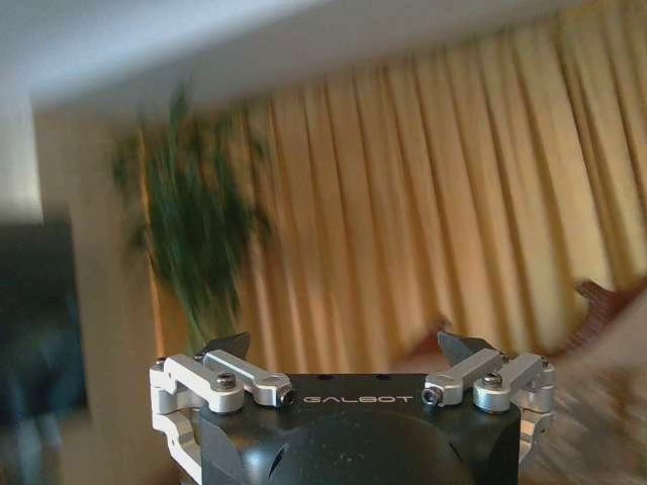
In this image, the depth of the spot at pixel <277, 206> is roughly 2.5 metres.
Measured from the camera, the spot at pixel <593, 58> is 2.0 metres away.
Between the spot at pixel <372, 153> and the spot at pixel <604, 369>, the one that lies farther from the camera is the spot at pixel <372, 153>.
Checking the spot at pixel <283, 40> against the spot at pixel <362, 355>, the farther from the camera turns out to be the spot at pixel <362, 355>.
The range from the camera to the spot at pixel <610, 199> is 2.0 metres.
